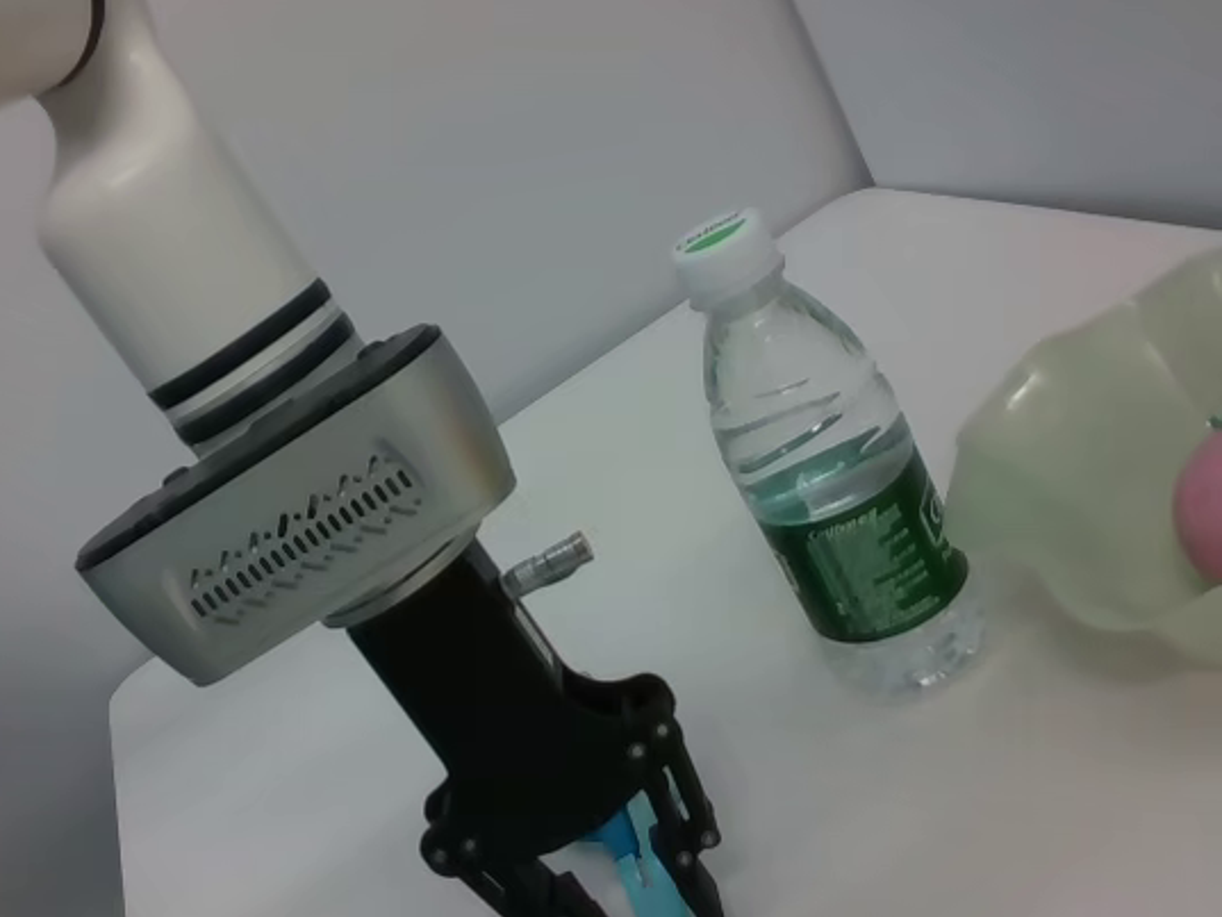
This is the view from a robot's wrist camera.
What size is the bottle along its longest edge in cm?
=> 17.8 cm.
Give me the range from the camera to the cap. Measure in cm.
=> 42.2 cm.
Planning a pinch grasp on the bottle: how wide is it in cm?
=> 5.8 cm.
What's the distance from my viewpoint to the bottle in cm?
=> 44.4 cm.
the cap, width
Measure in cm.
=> 3.0 cm.
